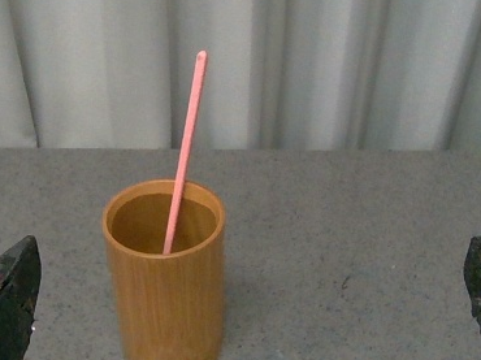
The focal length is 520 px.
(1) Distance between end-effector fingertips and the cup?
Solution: 24.4 cm
